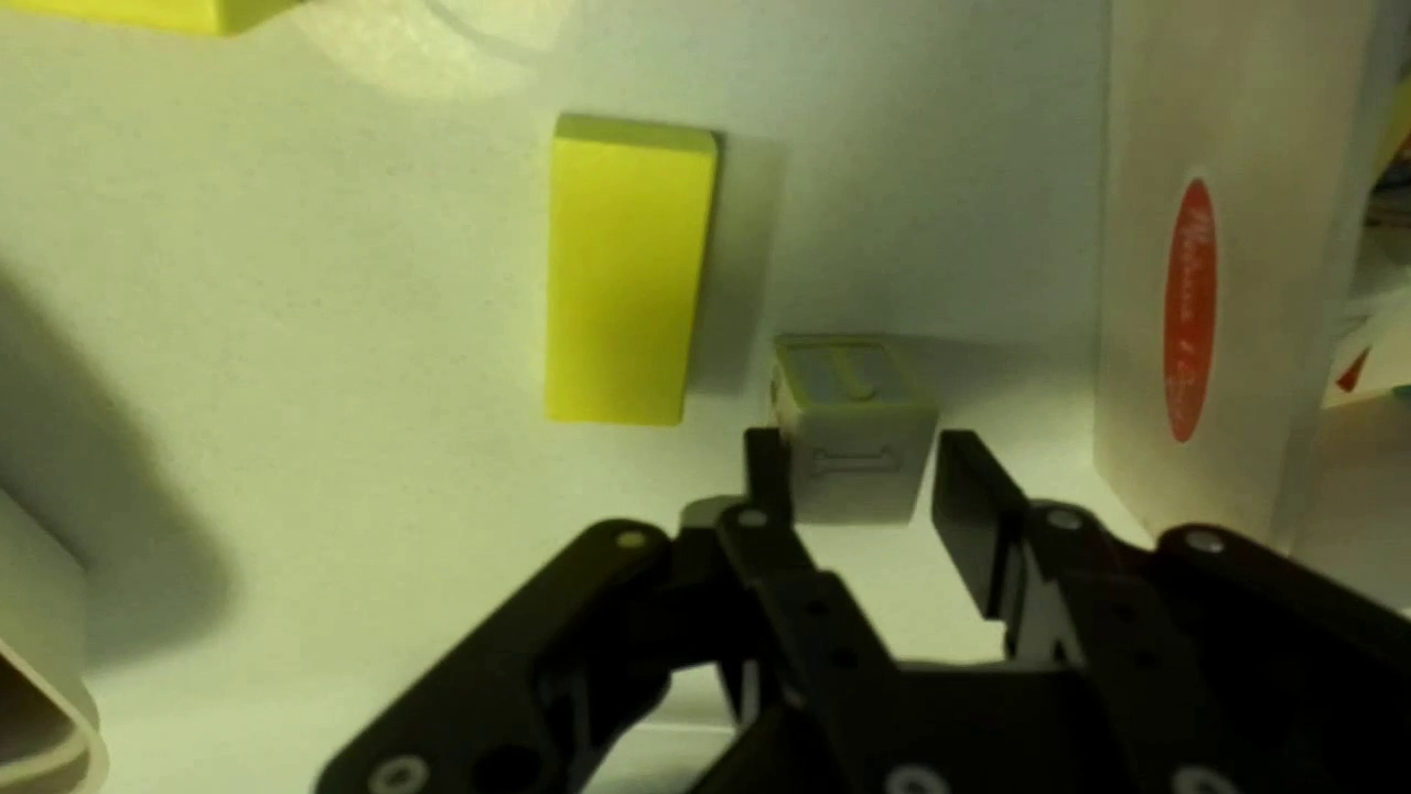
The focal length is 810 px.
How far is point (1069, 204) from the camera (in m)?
0.168
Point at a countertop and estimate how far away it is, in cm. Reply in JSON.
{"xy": [267, 398], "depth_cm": 17.6}
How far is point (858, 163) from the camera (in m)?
0.159
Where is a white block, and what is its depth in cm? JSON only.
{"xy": [858, 408], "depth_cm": 15.4}
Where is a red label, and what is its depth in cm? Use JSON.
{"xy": [1192, 302], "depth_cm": 14.2}
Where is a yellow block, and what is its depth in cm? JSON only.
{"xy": [633, 266], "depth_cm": 15.2}
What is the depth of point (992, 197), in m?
0.165
